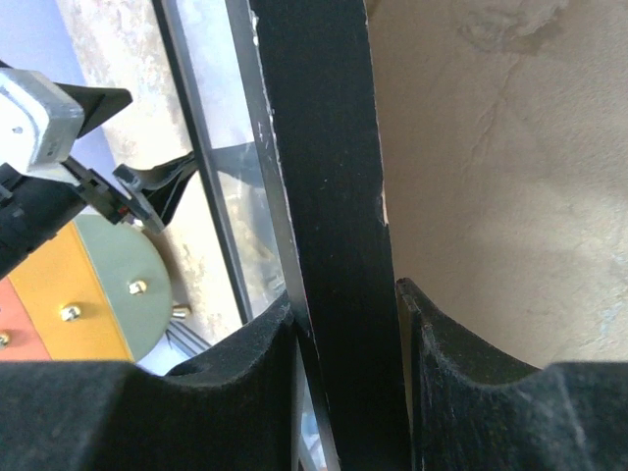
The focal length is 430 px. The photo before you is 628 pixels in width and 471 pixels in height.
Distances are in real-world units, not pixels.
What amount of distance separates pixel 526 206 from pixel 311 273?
133 millimetres

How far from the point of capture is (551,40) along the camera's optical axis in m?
0.151

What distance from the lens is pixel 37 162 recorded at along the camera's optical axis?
0.271 meters

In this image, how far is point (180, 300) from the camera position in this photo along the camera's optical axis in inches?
26.95

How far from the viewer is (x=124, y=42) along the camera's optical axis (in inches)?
18.45

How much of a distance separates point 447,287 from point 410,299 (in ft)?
0.418

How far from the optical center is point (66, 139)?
284mm

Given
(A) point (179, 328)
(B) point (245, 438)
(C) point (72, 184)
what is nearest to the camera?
(B) point (245, 438)

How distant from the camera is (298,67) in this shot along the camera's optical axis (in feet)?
0.261

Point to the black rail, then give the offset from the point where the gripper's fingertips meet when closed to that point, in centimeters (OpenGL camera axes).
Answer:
(323, 147), offset (-1.2, 3.5, 6.3)

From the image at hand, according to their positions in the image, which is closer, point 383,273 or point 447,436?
point 447,436

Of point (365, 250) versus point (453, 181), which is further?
point (453, 181)

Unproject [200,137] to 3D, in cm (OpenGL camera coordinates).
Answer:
(-10.4, 9.1, -41.0)

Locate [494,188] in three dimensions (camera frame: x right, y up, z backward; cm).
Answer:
(8.4, 2.2, -19.2)

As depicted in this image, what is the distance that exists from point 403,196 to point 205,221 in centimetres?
29.5

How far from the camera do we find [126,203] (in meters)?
0.351

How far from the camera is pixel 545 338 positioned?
0.198 metres

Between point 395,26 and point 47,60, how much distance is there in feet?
1.980
